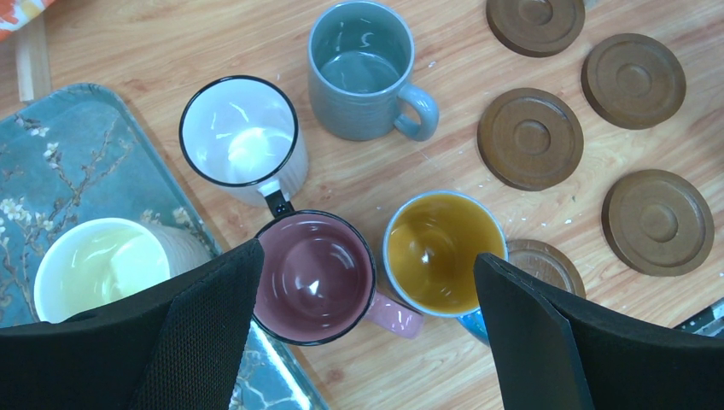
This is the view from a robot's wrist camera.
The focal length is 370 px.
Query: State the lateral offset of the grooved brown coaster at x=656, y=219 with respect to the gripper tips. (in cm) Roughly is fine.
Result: 29 right
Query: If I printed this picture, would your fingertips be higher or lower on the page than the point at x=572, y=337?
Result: higher
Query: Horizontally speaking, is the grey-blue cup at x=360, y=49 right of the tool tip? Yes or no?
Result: no
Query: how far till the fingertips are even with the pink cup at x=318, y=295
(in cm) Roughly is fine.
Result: 8
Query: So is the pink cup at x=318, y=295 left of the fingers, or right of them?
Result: left
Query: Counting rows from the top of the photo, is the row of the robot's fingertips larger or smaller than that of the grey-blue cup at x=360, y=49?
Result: larger
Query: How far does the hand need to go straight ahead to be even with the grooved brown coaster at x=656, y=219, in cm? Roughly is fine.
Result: 15
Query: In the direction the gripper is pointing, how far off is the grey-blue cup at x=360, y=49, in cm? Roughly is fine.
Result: 29
